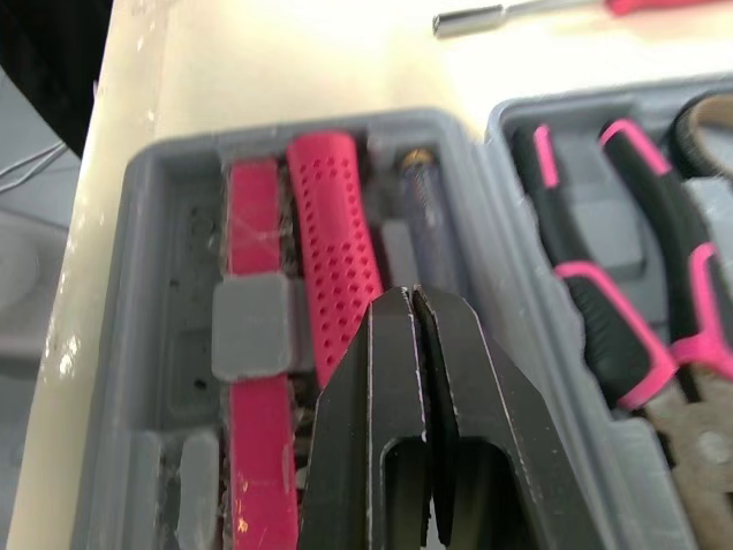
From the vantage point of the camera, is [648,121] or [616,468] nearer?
[616,468]

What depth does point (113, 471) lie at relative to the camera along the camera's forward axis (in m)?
0.117

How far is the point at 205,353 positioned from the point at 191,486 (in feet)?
0.131

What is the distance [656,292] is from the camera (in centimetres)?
13.6

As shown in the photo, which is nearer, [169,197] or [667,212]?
[667,212]

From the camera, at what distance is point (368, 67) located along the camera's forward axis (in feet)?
0.669

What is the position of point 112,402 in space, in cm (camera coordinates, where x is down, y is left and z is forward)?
(3.6, 7.1, 12.4)

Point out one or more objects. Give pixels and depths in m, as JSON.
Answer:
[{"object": "hammer handle", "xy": [339, 263], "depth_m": 0.142}]

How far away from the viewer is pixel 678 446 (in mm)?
115

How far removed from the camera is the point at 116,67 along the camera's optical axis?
222 millimetres

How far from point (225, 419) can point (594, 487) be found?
98 mm

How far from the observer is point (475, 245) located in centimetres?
14.4

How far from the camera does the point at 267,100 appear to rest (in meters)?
0.200

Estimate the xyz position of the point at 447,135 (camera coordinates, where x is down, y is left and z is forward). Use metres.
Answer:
(-0.050, -0.029, 0.160)

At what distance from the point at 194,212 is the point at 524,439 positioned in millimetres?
148

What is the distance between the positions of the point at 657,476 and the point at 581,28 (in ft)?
0.639

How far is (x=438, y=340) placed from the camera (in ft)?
0.228

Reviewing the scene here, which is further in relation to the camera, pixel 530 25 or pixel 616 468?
pixel 530 25
